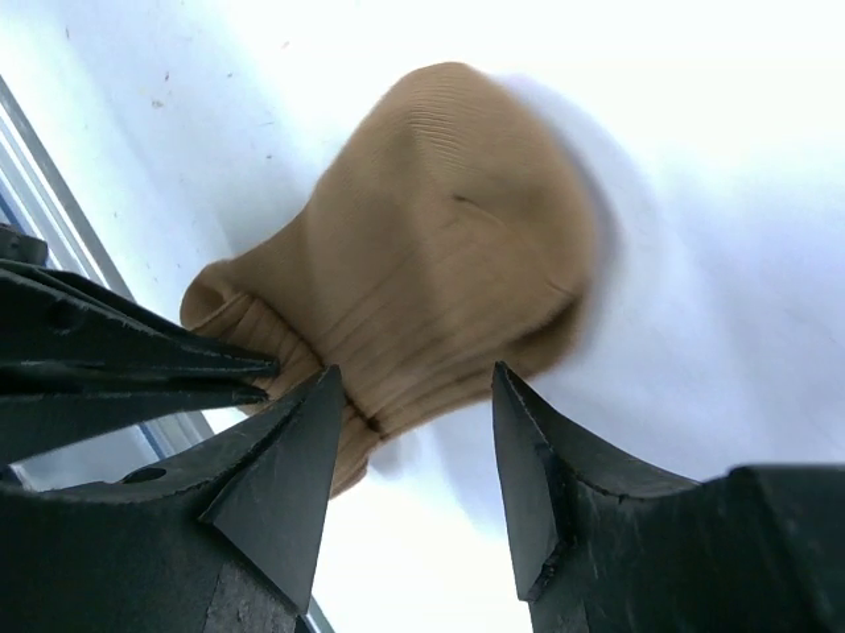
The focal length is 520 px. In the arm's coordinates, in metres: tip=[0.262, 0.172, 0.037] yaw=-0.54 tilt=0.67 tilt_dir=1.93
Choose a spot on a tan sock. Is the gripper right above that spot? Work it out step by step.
Tan sock: at (432, 263)
Where the gripper would land: (439, 357)
Error right in the image ~ -0.003 m
Error up in the image ~ 0.030 m
Image right, in the arm's axes = (cos(yaw), sin(yaw)) = (cos(-0.54), sin(-0.54)) = (0.858, -0.514)
Image up, in the arm's axes = (-sin(yaw), cos(yaw)) = (0.514, 0.858)
Move = error right * image right + error up * image up = -0.003 * (0.858, -0.514) + 0.030 * (0.514, 0.858) = (0.013, 0.027) m
Goal = tip + move = (0.262, 0.172) + (0.013, 0.027) = (0.275, 0.199) m
Length of the move = sqrt(0.013**2 + 0.027**2) = 0.030 m
Lined up (within 0.02 m)? 0.030 >= 0.02, so no
